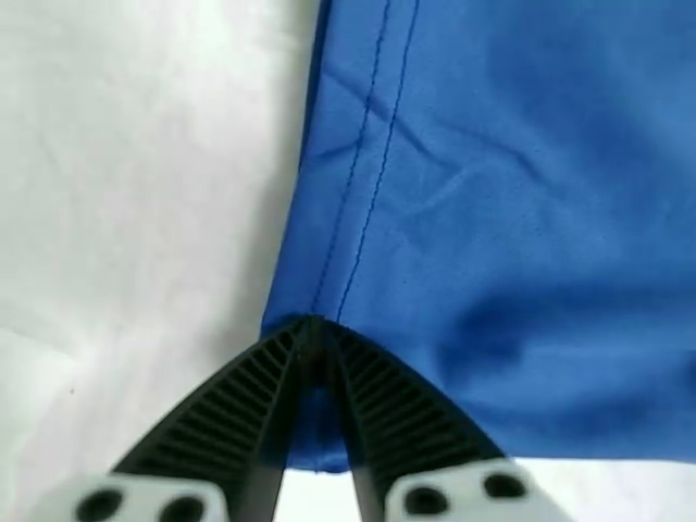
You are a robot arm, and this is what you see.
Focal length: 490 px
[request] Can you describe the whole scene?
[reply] A blue piece of cloth with stitched seams lies on a pale, whitish surface. Two black ribbed gripper fingers reach in from the bottom of the view and meet at a corner of the cloth. The fabric has some soft creases and darker shaded folds.
[request] camera distance: pixel (210, 469) less than pixel (134, 360)?
[reply] yes
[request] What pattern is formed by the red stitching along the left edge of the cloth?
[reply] The stitching isn't red; it is dark blue and runs in two lines along the edge.
[request] I'd like to know the distance between pixel (654, 46) and the blue shirt at (489, 218). In millimeters, please.
[reply] Roughly 60 mm in a straight line.
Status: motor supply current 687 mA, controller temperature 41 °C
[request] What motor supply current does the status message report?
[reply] 687 mA
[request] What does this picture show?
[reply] A gripper with two black ribbed fingers is at the edge of a piece of blue fabric lying on a white surface.
[request] what depth is the blue shirt at (489, 218) at
In millimeters, please.
[reply] It's roughly 134 mm from the lens.
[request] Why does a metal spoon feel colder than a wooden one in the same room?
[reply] Metal conducts heat away from your hand faster than wood does.
